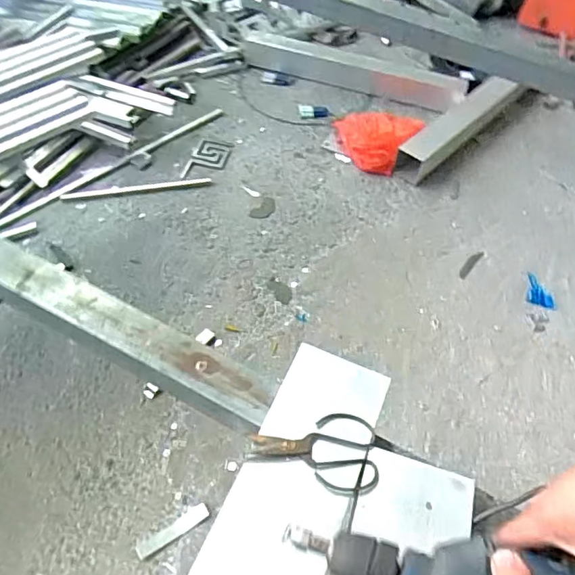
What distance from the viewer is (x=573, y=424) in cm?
131.6

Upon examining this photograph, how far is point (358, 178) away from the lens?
1854 mm

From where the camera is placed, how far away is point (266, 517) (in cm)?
67.8

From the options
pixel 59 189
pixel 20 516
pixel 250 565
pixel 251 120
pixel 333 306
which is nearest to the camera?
pixel 250 565

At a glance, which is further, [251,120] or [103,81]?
[251,120]

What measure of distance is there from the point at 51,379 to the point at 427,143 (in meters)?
1.48

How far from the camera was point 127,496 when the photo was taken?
1146 millimetres

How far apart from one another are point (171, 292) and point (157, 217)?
0.29 metres

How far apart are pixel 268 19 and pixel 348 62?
432 millimetres

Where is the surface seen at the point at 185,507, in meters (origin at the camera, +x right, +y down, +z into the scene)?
(-0.223, 0.479, 1.135)

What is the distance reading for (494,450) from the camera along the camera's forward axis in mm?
1263

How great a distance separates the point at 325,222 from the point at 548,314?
73.0 centimetres

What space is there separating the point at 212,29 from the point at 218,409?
6.226 ft

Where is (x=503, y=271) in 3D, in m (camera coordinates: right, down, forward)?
(0.676, -0.050, 1.630)

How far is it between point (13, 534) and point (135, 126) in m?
1.26

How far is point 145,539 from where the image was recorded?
1.10 m

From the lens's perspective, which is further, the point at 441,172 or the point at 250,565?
the point at 441,172

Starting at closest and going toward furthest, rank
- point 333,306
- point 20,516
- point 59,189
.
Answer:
point 20,516 < point 333,306 < point 59,189

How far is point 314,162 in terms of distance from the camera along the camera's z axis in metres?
1.89

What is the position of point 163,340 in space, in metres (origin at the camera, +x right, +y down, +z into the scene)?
(-0.209, 0.089, 0.876)

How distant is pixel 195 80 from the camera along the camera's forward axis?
209.3cm

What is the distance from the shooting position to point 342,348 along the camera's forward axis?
1399mm

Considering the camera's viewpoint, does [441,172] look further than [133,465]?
Yes
